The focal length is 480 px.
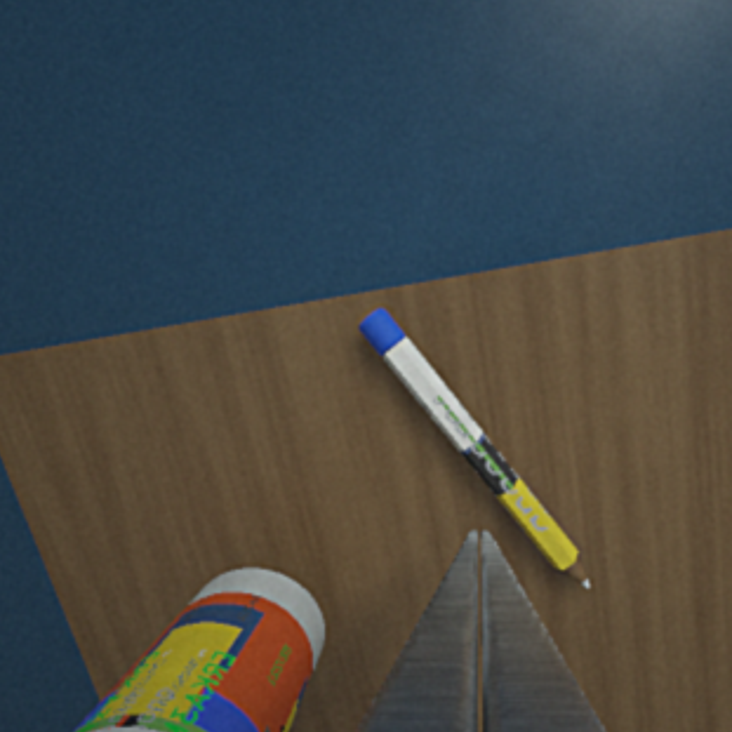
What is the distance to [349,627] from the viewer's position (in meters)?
0.19

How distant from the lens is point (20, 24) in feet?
0.60

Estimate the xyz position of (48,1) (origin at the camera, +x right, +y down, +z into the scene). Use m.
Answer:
(-0.091, -0.108, 0.181)

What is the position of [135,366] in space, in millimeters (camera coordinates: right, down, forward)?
(-77, 3, 190)

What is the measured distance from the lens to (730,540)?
0.15 meters

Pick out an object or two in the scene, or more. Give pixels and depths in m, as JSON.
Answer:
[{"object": "pencil", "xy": [471, 441], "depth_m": 0.157}]

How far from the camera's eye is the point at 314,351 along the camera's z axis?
0.17 metres

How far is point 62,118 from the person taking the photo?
0.19 meters

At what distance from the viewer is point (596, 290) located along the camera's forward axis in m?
0.15

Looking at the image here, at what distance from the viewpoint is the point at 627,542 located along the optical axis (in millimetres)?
159

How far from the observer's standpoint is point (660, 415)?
0.15 m
